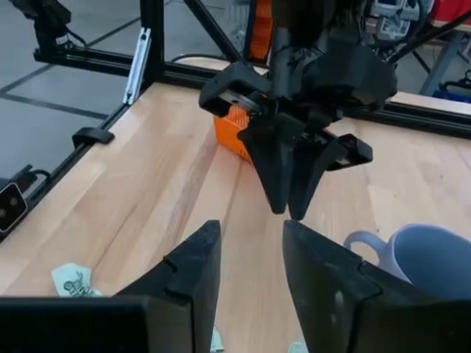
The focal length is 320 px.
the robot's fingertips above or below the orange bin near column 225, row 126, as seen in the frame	below
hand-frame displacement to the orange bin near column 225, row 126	left 0.3 centimetres, down 4.0 centimetres and forward 38.3 centimetres
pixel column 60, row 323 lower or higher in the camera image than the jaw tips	lower
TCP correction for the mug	right 17.6 centimetres and down 10.8 centimetres
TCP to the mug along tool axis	14.5 centimetres
